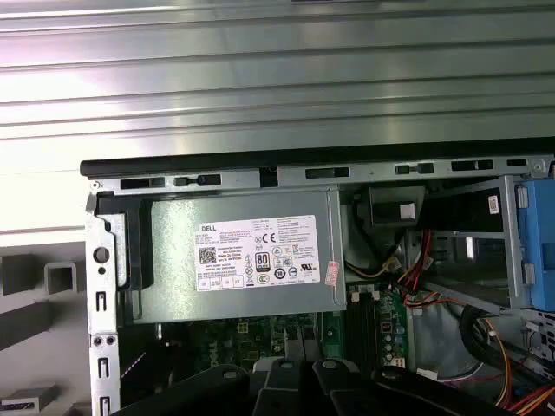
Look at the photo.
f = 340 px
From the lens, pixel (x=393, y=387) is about 9.6 cm away.
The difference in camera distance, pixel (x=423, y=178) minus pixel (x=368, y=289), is -14.1 cm.
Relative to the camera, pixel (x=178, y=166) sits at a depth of 20.6 cm.
